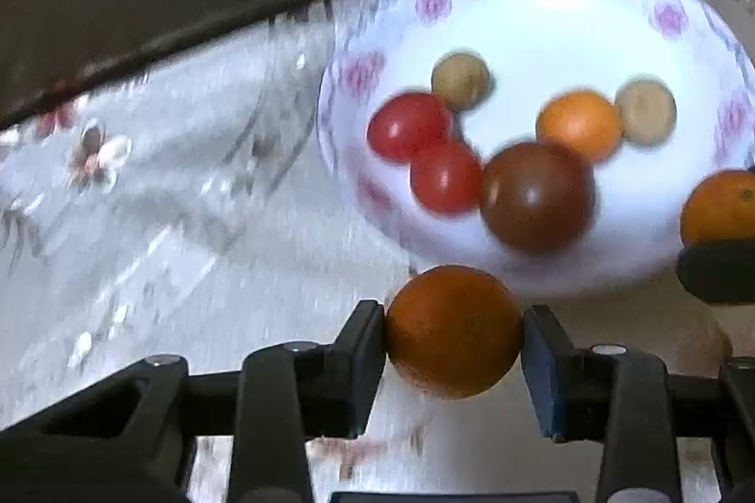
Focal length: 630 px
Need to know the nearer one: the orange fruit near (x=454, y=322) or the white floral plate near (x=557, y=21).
The orange fruit
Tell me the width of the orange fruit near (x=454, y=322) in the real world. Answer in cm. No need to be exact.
3 centimetres
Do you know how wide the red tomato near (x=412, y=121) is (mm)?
23 millimetres
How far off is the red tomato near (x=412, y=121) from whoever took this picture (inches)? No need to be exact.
10 inches
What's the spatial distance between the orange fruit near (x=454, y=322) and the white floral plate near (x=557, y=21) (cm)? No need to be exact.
19 centimetres
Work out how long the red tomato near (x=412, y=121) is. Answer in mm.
33 millimetres
